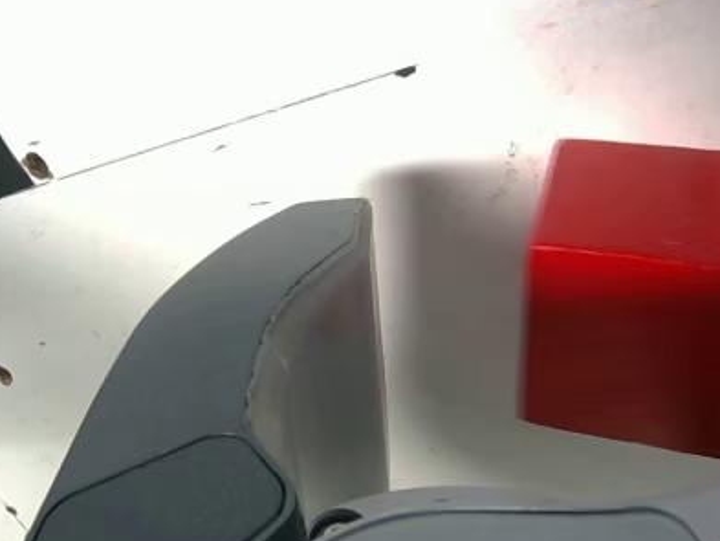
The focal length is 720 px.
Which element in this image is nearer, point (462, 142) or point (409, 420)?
point (462, 142)

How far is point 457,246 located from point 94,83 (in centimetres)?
9.6

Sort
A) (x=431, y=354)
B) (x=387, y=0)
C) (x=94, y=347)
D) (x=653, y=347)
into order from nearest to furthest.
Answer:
(x=653, y=347) < (x=387, y=0) < (x=431, y=354) < (x=94, y=347)

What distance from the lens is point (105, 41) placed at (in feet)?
0.545

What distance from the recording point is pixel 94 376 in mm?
244

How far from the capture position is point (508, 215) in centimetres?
15.6

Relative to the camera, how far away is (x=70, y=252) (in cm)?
21.2

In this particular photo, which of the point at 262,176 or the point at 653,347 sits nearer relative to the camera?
the point at 653,347

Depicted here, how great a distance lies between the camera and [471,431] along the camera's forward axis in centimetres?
19.7

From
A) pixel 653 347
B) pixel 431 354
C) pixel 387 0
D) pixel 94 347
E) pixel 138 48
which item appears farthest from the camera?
pixel 94 347

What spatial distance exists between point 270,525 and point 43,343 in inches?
8.00

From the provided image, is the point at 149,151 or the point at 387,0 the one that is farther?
the point at 149,151

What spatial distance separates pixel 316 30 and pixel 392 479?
137 mm

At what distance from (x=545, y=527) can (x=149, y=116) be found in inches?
5.73

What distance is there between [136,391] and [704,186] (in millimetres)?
96

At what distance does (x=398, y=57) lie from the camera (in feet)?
0.474

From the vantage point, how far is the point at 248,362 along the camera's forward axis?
0.084 m

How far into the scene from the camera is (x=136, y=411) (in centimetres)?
8.0

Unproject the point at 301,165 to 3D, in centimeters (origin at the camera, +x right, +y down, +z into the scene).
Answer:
(-1.4, -2.4, 16.7)

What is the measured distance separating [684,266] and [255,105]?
0.100 m

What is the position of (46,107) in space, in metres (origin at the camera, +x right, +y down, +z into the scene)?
(-0.081, -0.042, 0.184)

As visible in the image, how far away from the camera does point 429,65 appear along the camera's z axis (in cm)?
14.3

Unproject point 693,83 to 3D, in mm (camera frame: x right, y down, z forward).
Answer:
(60, -34, 128)
